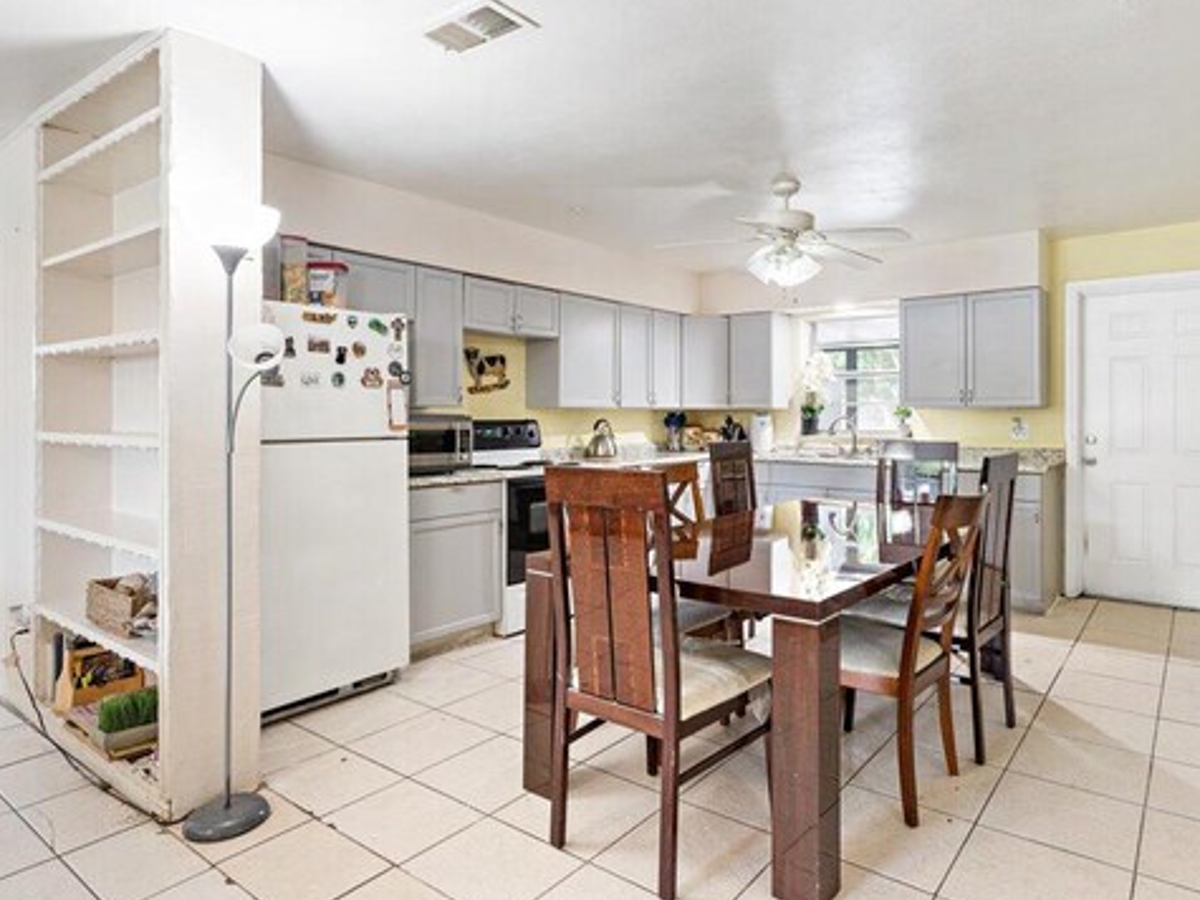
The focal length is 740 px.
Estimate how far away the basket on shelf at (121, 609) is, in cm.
262.7
